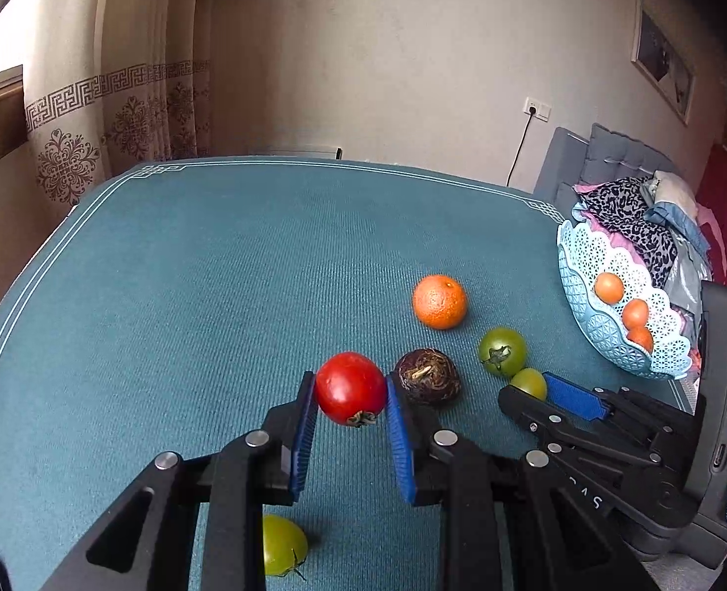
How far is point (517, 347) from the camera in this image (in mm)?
182

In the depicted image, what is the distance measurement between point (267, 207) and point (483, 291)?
231 mm

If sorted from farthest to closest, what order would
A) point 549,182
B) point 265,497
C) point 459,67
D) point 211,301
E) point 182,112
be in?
1. point 549,182
2. point 459,67
3. point 182,112
4. point 211,301
5. point 265,497

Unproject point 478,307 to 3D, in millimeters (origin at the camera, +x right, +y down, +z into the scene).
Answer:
(98, 9, 246)

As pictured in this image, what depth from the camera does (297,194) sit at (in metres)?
0.331

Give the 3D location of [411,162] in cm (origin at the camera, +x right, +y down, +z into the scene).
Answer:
(23.6, -63.9, 135.7)

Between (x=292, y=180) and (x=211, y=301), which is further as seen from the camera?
(x=292, y=180)

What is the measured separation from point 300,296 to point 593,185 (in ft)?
5.811

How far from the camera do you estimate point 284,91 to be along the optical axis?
3.423 feet

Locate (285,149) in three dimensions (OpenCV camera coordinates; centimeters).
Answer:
(-34.5, -66.3, 123.0)

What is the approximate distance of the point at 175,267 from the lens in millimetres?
216

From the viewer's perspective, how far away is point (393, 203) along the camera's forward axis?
0.354 m

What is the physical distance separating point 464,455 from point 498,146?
1643 millimetres

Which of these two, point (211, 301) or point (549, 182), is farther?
point (549, 182)

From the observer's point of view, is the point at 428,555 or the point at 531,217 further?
the point at 531,217

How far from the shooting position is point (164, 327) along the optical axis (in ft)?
0.575

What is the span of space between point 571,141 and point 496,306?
1626 mm

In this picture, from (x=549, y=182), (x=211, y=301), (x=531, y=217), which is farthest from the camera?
(x=549, y=182)

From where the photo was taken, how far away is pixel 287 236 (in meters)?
0.269

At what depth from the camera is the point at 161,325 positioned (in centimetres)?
17.5

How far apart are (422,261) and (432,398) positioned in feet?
0.483

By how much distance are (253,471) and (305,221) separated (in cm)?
25.9

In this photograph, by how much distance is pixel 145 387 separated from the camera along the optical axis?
14.3cm
